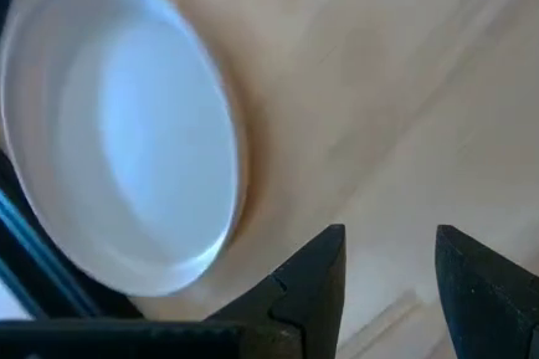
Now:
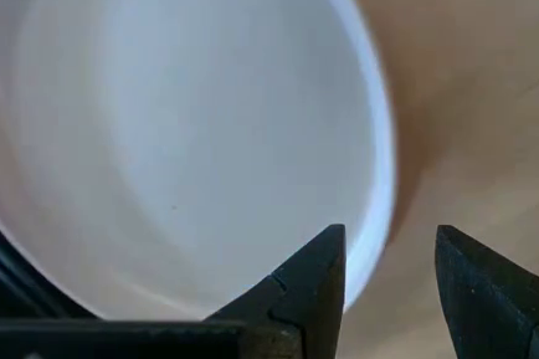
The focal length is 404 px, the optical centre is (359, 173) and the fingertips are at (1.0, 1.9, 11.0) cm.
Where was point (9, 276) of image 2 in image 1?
[38, 253]
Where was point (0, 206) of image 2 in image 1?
[40, 206]
